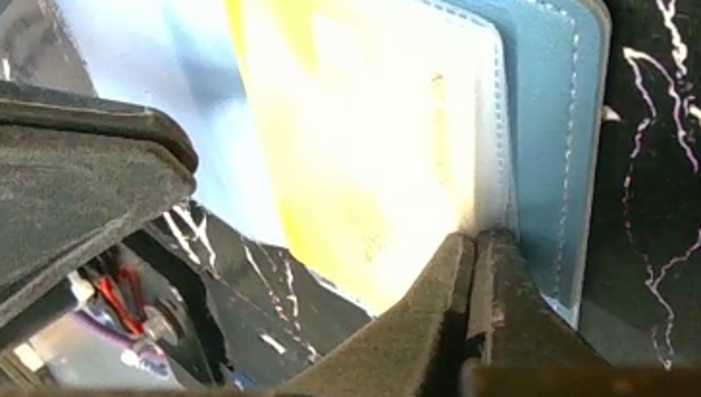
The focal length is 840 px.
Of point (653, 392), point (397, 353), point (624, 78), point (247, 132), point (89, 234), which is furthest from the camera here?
point (247, 132)

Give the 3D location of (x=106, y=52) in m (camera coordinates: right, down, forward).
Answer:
(-0.058, -0.036, 0.217)

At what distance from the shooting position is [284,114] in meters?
0.17

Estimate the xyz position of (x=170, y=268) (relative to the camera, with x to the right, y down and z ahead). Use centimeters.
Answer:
(-6.3, 2.5, 32.5)

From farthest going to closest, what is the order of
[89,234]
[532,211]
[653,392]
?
1. [89,234]
2. [532,211]
3. [653,392]

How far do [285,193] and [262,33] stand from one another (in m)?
0.04

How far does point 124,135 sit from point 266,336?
148 mm

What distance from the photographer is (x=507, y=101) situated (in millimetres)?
122

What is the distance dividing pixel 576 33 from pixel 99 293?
0.30 meters

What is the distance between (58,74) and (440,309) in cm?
21.6

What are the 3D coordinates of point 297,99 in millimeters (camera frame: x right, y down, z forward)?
(-9, -19, 163)

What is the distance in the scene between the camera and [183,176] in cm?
16.2

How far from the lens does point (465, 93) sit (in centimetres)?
12.5

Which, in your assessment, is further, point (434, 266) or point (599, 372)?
point (434, 266)

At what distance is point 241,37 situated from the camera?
0.544 ft

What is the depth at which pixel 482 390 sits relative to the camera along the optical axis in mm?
34

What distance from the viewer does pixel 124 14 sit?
198mm

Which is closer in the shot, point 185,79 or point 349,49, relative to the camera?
point 349,49

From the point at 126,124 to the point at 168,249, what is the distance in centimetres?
17.6

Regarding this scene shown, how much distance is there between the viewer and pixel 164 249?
33.1cm

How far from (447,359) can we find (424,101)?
0.184 feet

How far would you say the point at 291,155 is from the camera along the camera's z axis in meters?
0.18

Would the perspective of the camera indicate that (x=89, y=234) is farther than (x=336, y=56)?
Yes
